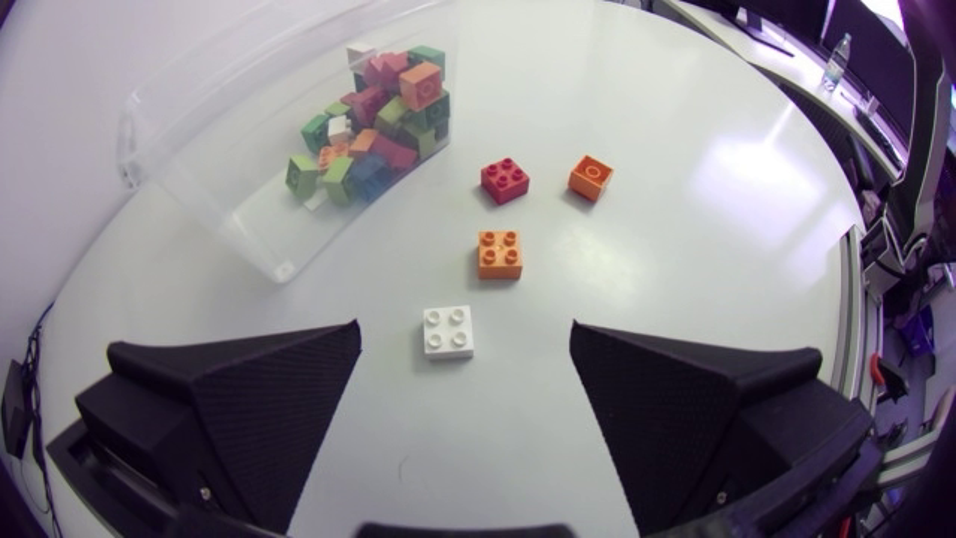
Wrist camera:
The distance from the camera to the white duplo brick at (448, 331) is 22 cm.
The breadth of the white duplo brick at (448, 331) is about 3 cm.
